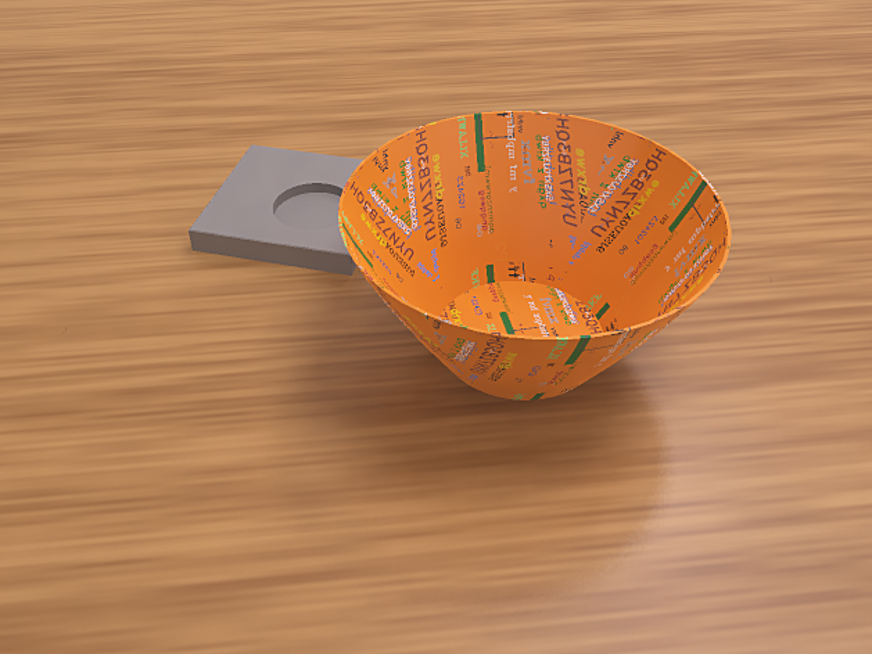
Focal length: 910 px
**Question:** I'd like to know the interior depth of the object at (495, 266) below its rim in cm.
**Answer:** 6 cm

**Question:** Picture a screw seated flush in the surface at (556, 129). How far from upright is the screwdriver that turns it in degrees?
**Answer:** 67°

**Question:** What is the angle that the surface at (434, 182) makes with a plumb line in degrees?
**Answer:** 28°

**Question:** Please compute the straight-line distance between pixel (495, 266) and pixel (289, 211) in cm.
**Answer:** 10 cm

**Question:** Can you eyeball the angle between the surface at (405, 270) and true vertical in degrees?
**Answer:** 31°

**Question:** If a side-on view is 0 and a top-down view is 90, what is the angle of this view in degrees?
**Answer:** 42°

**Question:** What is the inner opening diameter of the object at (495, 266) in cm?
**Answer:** 14 cm

